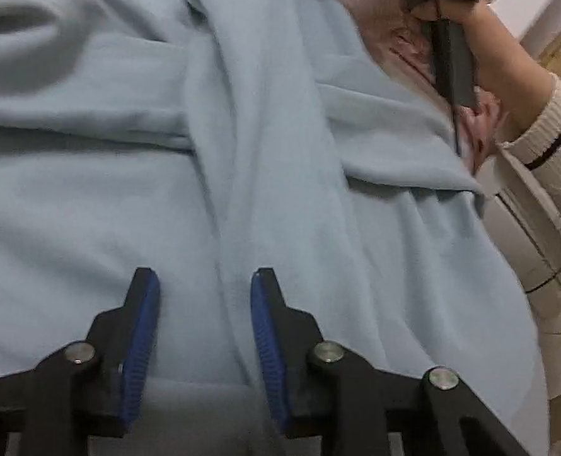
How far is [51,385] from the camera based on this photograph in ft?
0.211

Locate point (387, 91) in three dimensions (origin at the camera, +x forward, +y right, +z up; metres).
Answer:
(0.227, 0.070, 0.083)

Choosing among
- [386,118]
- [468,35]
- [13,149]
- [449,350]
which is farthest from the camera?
[468,35]

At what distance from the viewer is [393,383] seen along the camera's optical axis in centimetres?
8.2

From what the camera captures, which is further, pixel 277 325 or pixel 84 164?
pixel 84 164

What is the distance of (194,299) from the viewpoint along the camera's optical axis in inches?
5.07

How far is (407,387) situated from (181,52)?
0.180 metres

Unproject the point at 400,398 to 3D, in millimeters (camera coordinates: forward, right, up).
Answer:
(78, 28, -38)

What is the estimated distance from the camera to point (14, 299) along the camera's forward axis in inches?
3.97

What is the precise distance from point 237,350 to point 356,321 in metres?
0.042

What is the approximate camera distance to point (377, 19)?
0.353 m

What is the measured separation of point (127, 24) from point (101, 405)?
0.647 ft

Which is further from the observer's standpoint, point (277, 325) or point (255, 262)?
point (255, 262)

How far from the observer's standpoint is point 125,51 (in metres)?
0.170

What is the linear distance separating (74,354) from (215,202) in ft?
0.274

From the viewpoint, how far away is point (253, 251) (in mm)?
140

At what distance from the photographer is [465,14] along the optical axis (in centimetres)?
22.6

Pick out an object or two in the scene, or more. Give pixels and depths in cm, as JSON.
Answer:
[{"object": "pale blue fleece hoodie", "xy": [57, 107], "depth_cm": 13.1}]
